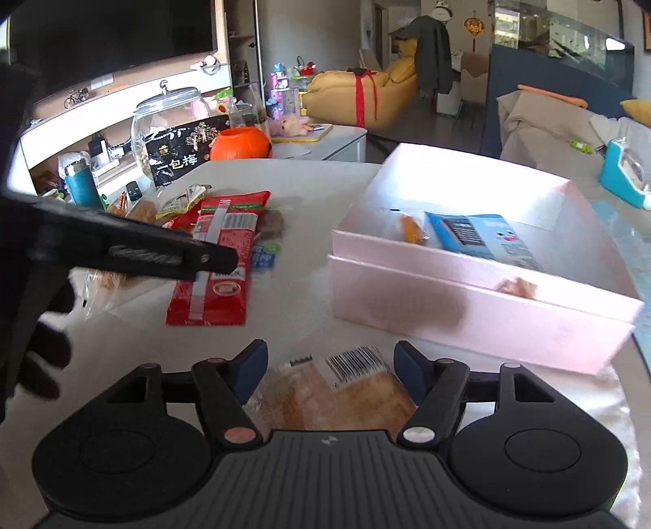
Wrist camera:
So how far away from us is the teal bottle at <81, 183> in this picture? about 439 millimetres
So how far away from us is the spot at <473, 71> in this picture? about 2112 millimetres
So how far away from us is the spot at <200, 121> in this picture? about 665 millimetres
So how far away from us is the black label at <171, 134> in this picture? about 646 millimetres
